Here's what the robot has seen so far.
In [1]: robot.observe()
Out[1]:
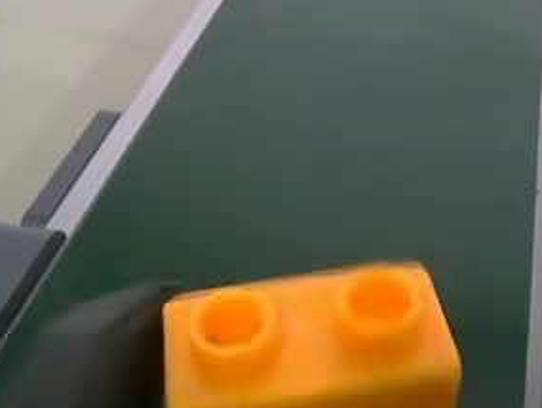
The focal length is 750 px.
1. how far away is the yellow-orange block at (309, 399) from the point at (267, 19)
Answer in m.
0.122
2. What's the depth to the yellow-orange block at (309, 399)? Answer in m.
0.081
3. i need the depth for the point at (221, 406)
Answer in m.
0.081
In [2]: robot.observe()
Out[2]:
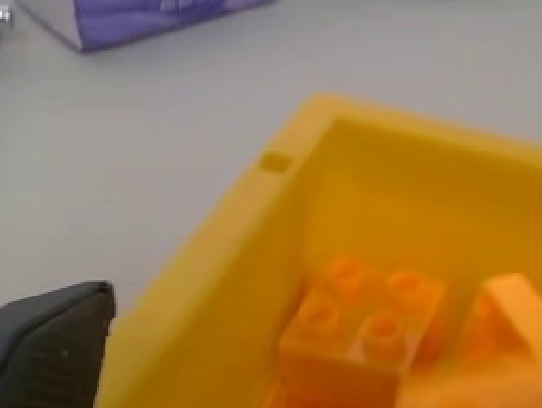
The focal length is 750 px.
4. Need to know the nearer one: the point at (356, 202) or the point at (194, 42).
point at (356, 202)
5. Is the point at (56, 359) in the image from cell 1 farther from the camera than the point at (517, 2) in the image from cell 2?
no
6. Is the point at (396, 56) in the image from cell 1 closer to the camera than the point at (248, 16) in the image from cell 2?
yes
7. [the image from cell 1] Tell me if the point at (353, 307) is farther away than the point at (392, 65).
no
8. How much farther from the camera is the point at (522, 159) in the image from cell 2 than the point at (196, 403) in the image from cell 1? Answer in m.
0.086
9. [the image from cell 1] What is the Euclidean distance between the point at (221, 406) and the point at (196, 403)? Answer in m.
0.003
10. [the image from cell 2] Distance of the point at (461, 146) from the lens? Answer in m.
0.174
